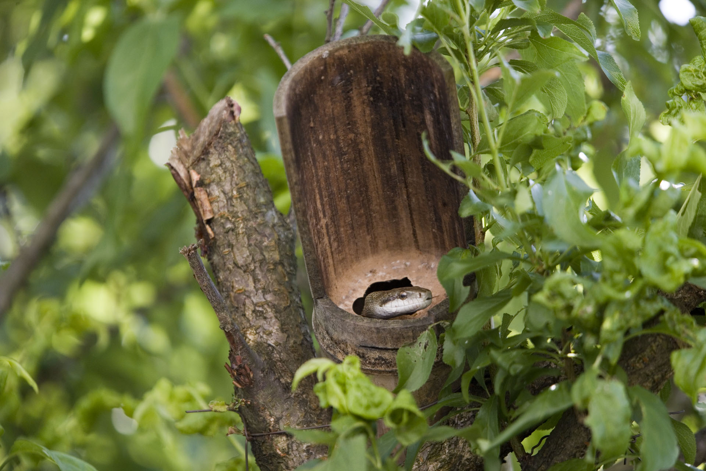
[request] Edge to edge, how wide is the wooden nest box at (370, 186) (cm)?
[reply] 8.2 centimetres.
[request] length the wooden nest box at (370, 186) please
[cm]
[reply] 17.2 centimetres.
[request] Compare the depth of the small branch fork at (221, 311) and the green leaf at (138, 69); which is closer to the camera?
[reply] The small branch fork.
[request] Let me know the length of the small branch fork at (221, 311). [cm]
[reply] 6.9 centimetres.
